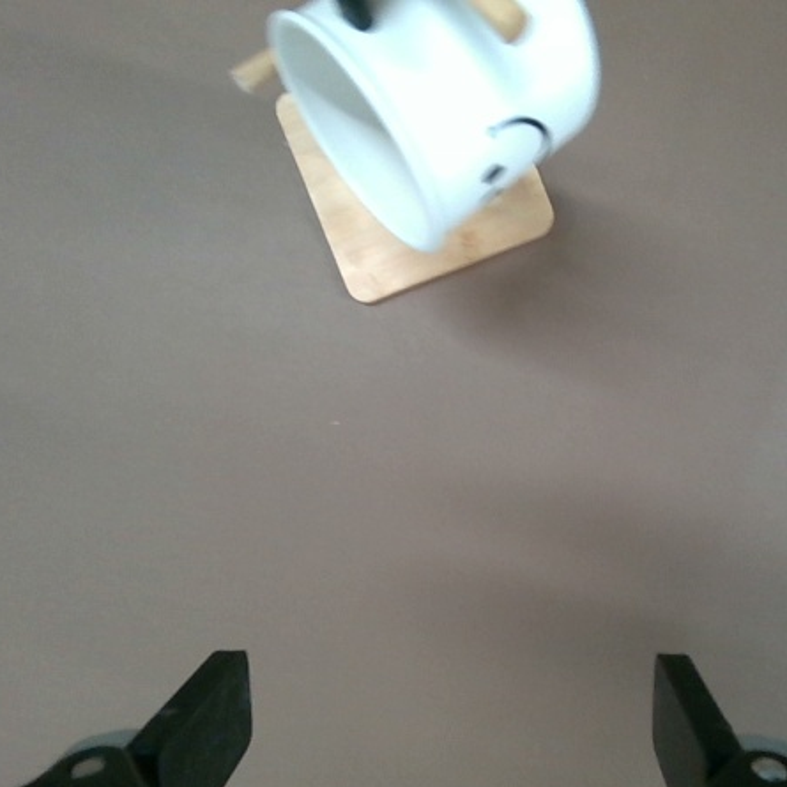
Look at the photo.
- Please estimate the fingertips' distance from the cup. Measure in mm. Answer in a sentence.
- The straight-line distance between the gripper tips and the cup is 173 mm.
